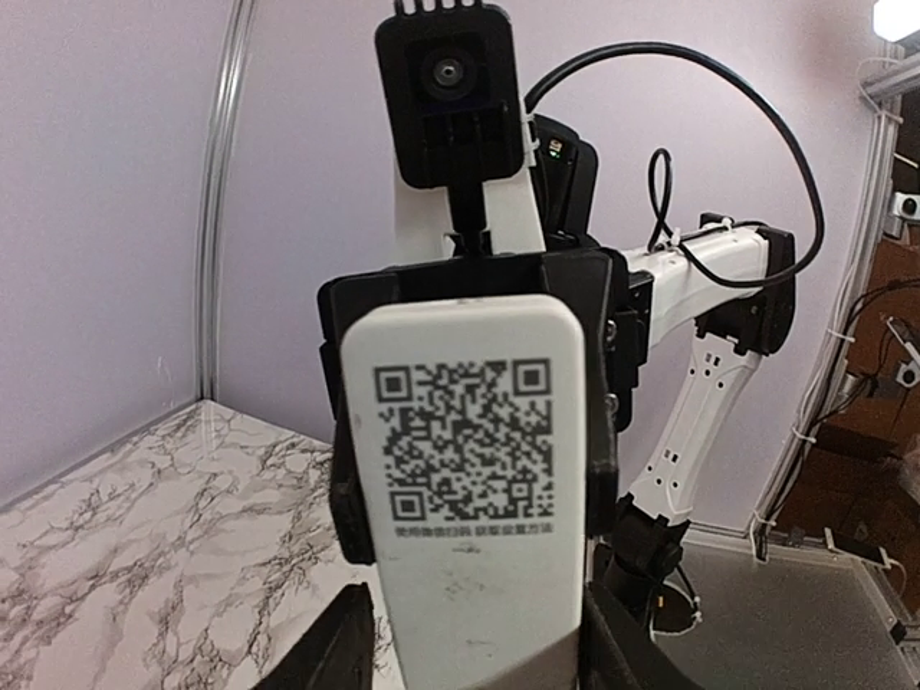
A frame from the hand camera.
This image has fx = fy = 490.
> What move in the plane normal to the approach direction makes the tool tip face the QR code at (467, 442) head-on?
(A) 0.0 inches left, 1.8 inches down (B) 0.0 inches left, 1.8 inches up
B
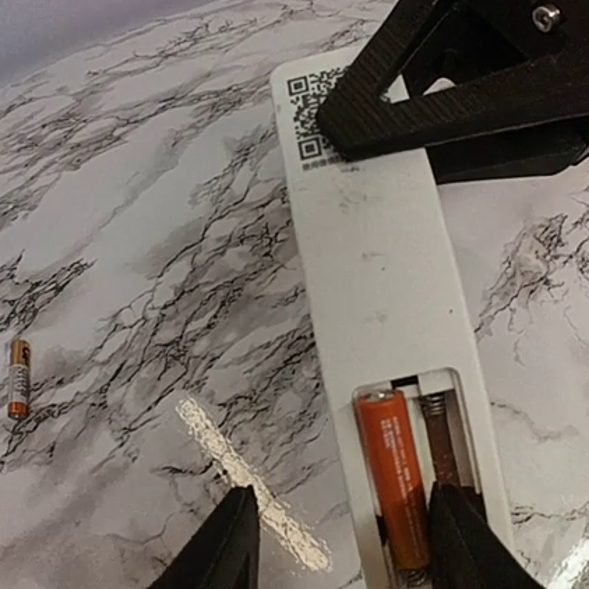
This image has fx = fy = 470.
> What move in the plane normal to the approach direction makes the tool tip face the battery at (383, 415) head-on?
0.3 inches right, 0.7 inches up.
